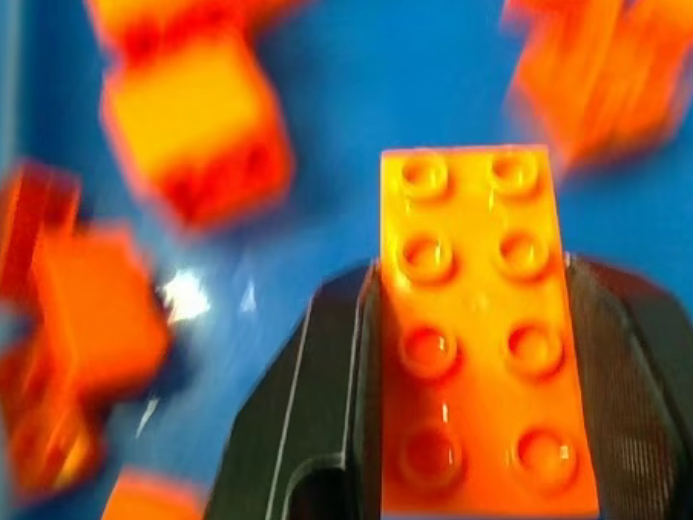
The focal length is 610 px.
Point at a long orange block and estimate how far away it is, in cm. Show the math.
Position in the image: (477, 330)
Edges: (486, 146), (490, 519)
Size in pixels = √((490 − 486)² + (519 − 146)²) = 373 px
Real size ≈ 6.1 cm
Distance from the camera = focal length × real size / size in pixels = 610 × 6.1 / 373 = 10.0 cm
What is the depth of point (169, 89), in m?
0.135
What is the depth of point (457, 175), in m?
0.107
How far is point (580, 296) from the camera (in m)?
0.088
